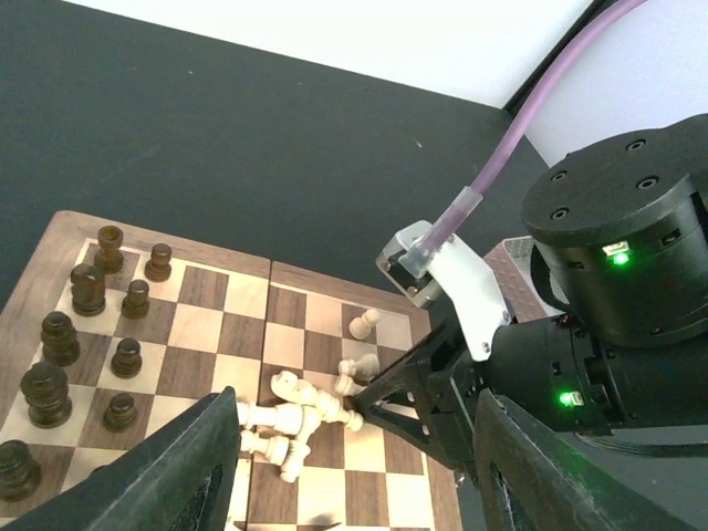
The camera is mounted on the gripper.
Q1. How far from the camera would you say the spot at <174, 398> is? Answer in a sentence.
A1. The distance between the lens and the spot at <174, 398> is 24 centimetres.

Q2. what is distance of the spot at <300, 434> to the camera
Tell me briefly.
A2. The spot at <300, 434> is at a depth of 25 centimetres.

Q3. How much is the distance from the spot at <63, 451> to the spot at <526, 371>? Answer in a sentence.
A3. The estimated distance from the spot at <526, 371> to the spot at <63, 451> is 23 centimetres.

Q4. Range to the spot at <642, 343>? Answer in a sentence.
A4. The distance from the camera to the spot at <642, 343> comes out to 16 centimetres.

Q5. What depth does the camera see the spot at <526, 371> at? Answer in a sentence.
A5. The z-distance from the camera to the spot at <526, 371> is 20 centimetres.

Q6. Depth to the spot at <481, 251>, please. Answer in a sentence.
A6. From the viewpoint of this photo, the spot at <481, 251> is 52 centimetres away.

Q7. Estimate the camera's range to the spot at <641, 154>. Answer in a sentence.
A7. The spot at <641, 154> has a depth from the camera of 15 centimetres.

